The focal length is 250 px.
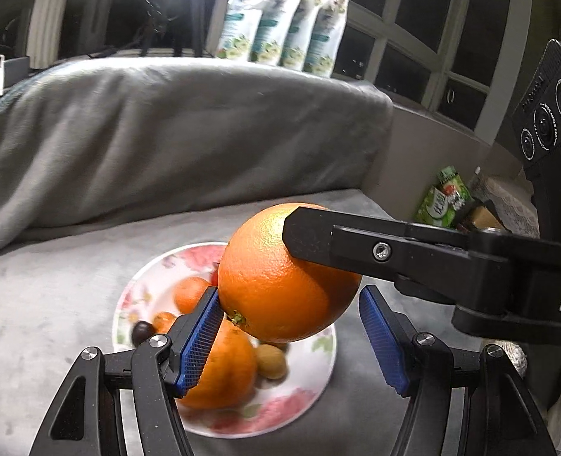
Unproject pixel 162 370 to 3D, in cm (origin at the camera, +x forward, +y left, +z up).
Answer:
(6.5, 3.8, -4.5)

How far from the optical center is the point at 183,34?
273 millimetres

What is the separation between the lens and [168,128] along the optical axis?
24.7 centimetres

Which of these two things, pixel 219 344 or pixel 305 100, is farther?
pixel 305 100

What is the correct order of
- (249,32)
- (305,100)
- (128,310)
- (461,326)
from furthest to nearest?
1. (249,32)
2. (305,100)
3. (128,310)
4. (461,326)

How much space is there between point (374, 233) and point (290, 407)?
0.473 feet

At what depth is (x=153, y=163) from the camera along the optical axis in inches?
10.24

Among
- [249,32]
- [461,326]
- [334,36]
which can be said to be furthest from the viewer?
[334,36]

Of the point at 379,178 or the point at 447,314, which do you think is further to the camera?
the point at 379,178

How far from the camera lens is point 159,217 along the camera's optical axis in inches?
12.10

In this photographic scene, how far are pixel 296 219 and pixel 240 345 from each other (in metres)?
0.102

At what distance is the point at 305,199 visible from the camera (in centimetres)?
41.0

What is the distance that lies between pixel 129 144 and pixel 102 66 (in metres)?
0.098

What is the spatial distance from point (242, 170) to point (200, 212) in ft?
0.267

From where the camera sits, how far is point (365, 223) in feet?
0.245

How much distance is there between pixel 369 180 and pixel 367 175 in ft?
0.067

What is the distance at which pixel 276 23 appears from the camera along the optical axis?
14.60 inches

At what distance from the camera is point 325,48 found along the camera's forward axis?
0.440 m

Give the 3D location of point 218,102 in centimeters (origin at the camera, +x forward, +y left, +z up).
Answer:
(26.3, 7.3, 14.4)

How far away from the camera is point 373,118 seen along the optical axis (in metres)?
0.388

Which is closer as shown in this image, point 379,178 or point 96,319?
point 96,319

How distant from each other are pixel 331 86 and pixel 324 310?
0.333 m

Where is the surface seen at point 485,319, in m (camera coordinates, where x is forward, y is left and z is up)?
(0.036, -0.041, -0.019)
